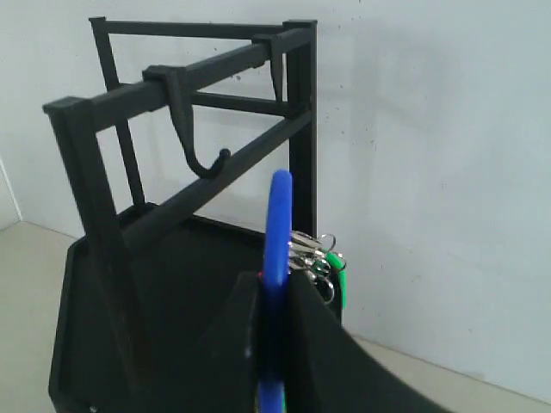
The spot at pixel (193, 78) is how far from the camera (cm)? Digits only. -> 19.7
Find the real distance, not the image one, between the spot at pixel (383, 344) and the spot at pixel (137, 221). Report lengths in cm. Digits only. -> 43.0
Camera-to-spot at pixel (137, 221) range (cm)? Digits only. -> 19.6
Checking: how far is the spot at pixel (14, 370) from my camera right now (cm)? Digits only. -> 54.2
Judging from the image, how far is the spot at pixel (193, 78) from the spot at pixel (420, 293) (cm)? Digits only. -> 37.4
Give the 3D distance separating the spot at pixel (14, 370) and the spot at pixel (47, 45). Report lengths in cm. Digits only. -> 42.7
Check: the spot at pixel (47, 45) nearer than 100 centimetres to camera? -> Yep.
